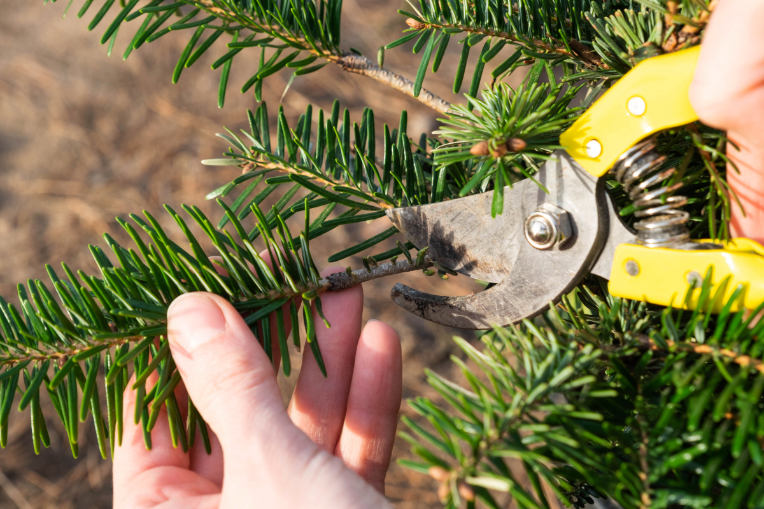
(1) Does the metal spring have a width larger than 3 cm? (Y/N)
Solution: N
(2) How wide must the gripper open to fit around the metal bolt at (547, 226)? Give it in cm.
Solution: 1.3 cm
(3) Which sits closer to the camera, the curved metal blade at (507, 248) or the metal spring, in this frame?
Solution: the metal spring
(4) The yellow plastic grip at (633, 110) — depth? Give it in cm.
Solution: 14.7 cm
